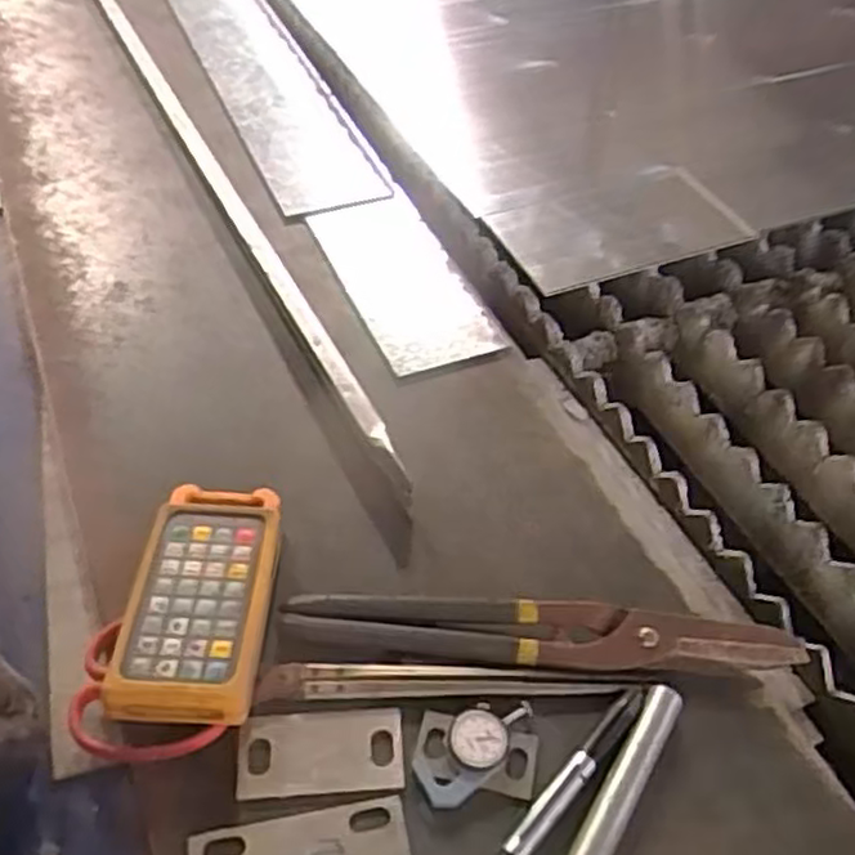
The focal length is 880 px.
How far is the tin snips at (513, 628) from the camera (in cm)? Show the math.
Edges: (279, 628), (801, 642)
True size ≈ 35.2 cm
Apparent size = sqrt((801 - 279)^2 + (642 - 628)^2) = 522 px
Depth = focal length * true size / apparent size = 880 * 35.2 / 522 = 59.3 cm
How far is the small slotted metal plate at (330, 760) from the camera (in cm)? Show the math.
Edges: (237, 759), (402, 748)
True size ≈ 10.1 cm
Apparent size = sqrt((402 - 237)^2 + (759 - 748)^2) = 165 px
Depth = focal length * true size / apparent size = 880 * 10.1 / 165 = 53.9 cm
